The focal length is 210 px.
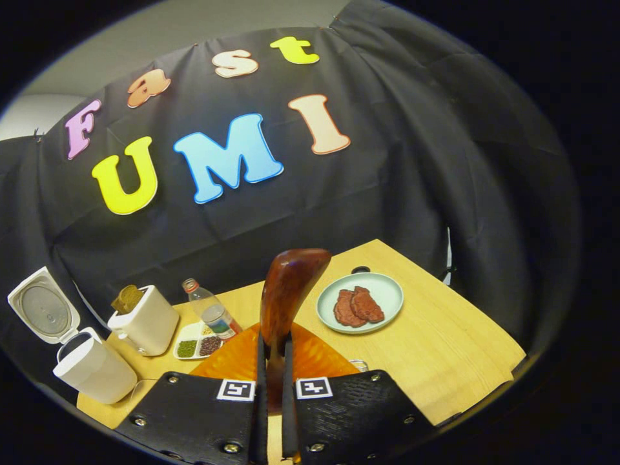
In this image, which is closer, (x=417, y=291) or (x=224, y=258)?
(x=417, y=291)

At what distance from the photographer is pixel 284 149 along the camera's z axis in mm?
698

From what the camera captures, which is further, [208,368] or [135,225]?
[135,225]

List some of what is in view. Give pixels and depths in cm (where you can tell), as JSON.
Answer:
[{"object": "pale plate", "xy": [383, 294], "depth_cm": 44.8}, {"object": "cooker", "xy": [94, 372]}, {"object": "plastic bottle", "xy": [210, 309], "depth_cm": 36.0}, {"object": "white toaster", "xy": [146, 323], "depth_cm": 38.3}, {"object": "brown wooden spoon", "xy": [287, 290], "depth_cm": 9.0}]

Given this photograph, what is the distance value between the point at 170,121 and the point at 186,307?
2.683ft

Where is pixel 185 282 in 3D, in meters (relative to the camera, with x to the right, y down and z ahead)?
(-0.237, 0.112, 0.342)

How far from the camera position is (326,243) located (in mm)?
808

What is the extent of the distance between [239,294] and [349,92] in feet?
3.32

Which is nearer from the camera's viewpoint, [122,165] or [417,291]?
[417,291]

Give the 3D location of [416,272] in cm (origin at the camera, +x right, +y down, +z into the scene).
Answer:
(29.0, 11.5, 49.5)

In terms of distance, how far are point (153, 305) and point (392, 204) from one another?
0.96 metres

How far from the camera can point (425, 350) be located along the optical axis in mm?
276

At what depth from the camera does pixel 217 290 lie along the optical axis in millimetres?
765

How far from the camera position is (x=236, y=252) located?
745 mm

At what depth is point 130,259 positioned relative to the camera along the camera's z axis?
0.64m

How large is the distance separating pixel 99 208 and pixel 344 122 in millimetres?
1111

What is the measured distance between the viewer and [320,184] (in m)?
0.75

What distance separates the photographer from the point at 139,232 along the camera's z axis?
630mm
